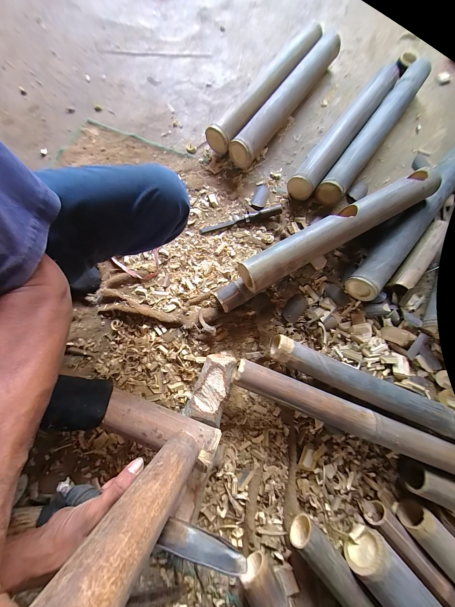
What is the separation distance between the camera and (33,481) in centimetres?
44.1

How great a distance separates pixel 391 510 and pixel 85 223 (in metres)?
0.795

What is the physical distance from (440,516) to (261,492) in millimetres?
353

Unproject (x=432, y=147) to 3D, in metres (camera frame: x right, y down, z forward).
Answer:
(0.658, -0.500, 0.660)

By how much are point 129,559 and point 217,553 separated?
112 mm

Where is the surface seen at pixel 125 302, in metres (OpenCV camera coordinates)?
(-0.264, -0.002, 0.531)

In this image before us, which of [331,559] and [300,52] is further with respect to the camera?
[300,52]

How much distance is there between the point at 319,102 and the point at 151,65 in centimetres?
58.6

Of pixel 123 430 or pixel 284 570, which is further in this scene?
pixel 284 570

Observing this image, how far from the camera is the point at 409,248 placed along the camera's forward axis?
1.657ft

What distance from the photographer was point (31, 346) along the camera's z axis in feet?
0.650

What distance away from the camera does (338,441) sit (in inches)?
18.16

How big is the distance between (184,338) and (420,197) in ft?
2.202

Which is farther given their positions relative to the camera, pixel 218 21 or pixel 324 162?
pixel 218 21

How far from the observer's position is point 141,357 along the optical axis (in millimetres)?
500

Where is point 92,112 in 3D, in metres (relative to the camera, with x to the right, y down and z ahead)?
(-0.426, -0.600, 0.648)

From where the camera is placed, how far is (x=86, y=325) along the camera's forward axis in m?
0.524

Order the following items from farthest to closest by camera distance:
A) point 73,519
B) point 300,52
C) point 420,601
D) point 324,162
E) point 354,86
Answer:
point 354,86, point 300,52, point 324,162, point 420,601, point 73,519

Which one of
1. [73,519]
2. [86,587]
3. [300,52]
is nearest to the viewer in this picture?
[86,587]

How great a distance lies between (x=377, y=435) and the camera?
0.402 meters

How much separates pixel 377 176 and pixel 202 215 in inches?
21.95

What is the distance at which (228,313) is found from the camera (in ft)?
1.726

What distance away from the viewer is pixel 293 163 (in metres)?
0.639
